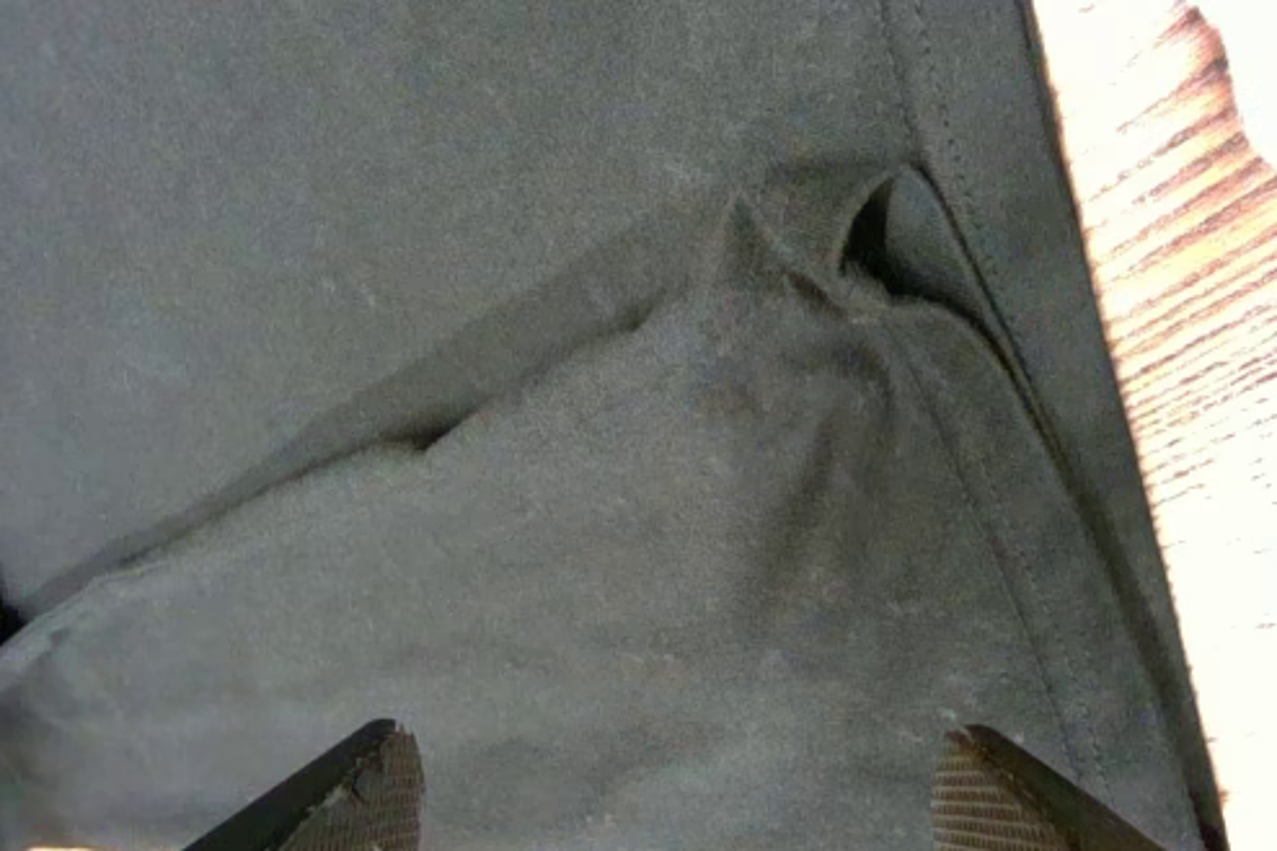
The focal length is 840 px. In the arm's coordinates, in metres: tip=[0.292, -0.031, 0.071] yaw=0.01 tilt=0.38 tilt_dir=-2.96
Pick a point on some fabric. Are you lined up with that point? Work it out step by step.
Fabric: pixel (484, 373)
Spot straight below the gripper: (829, 460)
Offset right in the picture ≈ -0.078 m
Offset up in the picture ≈ 0.005 m
Picture right, in the arm's axes = (cos(yaw), sin(yaw)) = (cos(0.01), sin(0.01)) = (1.000, 0.010)
Picture up, in the arm's axes = (-sin(yaw), cos(yaw)) = (-0.010, 1.000)
Move = offset right * picture right + offset up * picture up = -0.078 * (1.000, 0.010) + 0.005 * (-0.010, 1.000) = (-0.078, 0.004) m
Goal = tip + move = (0.292, -0.031) + (-0.078, 0.004) = (0.214, -0.027) m
Distance to move = sqrt((-0.078)^2 + 0.004^2) = 0.078 m
Lined up (within 0.02 m)? 0.078 >= 0.02, so no
